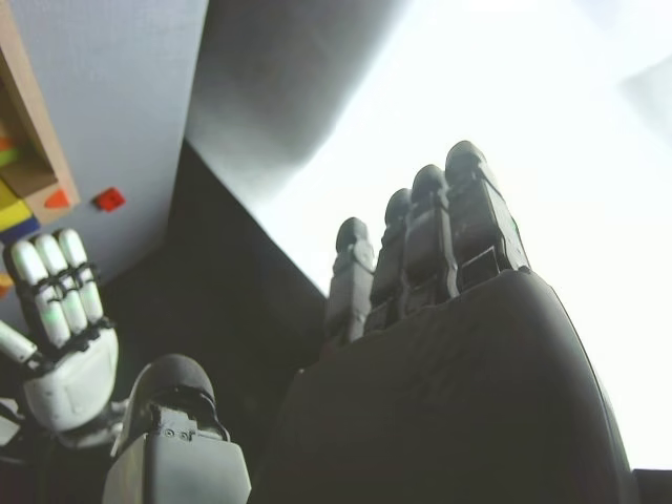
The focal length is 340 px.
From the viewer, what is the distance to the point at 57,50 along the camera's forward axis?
21.8 cm

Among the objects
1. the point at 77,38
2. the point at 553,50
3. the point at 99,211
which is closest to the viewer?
the point at 77,38

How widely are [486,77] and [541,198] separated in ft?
0.52

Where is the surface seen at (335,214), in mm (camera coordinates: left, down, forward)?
(40, -90, 579)

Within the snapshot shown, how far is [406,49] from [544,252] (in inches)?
12.23

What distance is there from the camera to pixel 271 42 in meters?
0.43

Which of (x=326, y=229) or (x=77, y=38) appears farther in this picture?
(x=326, y=229)

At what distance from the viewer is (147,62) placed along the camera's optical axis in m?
0.29

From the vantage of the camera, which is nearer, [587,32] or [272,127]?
[587,32]

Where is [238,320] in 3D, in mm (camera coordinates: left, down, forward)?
(334, 146, 958)

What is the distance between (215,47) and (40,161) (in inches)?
11.32

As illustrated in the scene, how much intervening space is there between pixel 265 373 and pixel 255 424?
140 mm

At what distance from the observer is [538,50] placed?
322 millimetres

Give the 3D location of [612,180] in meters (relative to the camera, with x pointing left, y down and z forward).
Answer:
(-0.273, -0.095, 0.371)

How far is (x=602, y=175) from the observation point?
373 mm

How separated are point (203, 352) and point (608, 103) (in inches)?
37.38

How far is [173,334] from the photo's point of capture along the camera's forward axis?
0.88 meters

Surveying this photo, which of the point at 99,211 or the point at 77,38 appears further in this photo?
the point at 99,211

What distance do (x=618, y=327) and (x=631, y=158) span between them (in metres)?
0.27

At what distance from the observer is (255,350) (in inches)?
38.03

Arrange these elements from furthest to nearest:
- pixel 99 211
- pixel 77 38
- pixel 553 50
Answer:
pixel 99 211, pixel 553 50, pixel 77 38

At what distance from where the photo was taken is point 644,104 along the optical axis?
1.004 ft

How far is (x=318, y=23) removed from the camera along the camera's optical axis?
396mm
